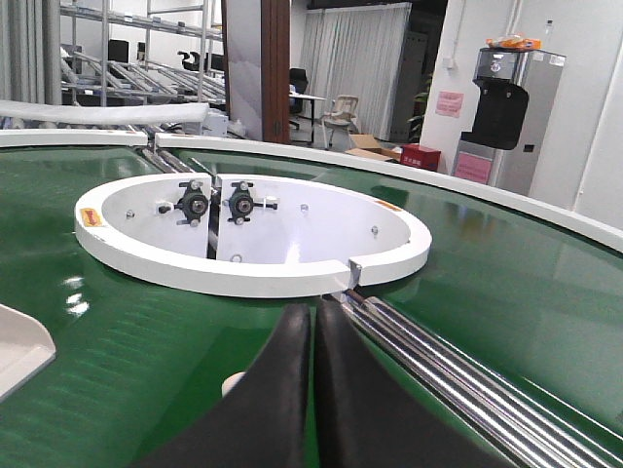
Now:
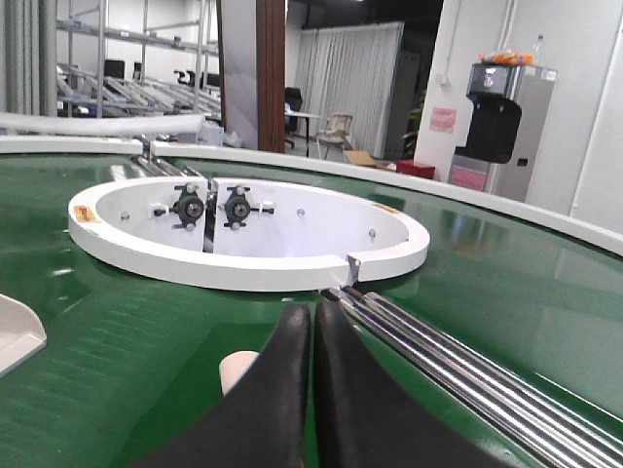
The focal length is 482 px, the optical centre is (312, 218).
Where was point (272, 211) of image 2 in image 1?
[275, 206]
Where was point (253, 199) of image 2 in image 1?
[257, 194]
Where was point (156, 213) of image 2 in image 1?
[161, 210]
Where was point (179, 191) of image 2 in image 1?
[184, 188]
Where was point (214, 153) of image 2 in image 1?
[218, 144]
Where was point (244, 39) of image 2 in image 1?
[248, 26]
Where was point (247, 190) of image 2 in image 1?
[251, 186]
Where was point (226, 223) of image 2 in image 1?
[230, 218]
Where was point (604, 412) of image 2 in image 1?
[597, 425]
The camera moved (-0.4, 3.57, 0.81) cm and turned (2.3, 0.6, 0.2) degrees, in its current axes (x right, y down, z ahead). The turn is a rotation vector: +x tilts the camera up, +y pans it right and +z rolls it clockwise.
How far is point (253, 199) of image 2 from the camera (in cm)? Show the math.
Match in image 1: (257, 194)
Lens distortion: small
Corrected for the turn = (257, 194) rotated by (-2.3, -0.6, -0.2) degrees = (252, 214)
Parallax in y = 214 - 199 = 15 px
Pixels from centre = 214 - 218 = -4 px
Depth = (focal length * move down - pixels from centre * move ahead) / parallax = (482 * 3.57 - (-4) * 0.81) / 15 = (1720.74 - (-3.24)) / 15 = 1723.98 / 15 = 114.9 cm
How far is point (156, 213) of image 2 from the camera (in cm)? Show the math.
Match in image 1: (161, 210)
Lens distortion: small
Corrected for the turn = (161, 210) rotated by (-2.3, -0.6, -0.2) degrees = (155, 230)
Parallax in y = 230 - 213 = 17 px
Pixels from centre = 230 - 218 = 12 px
Depth = (focal length * move down - pixels from centre * move ahead) / parallax = (482 * 3.57 - 12 * 0.81) / 17 = (1720.74 - 9.72) / 17 = 1711.02 / 17 = 100.6 cm
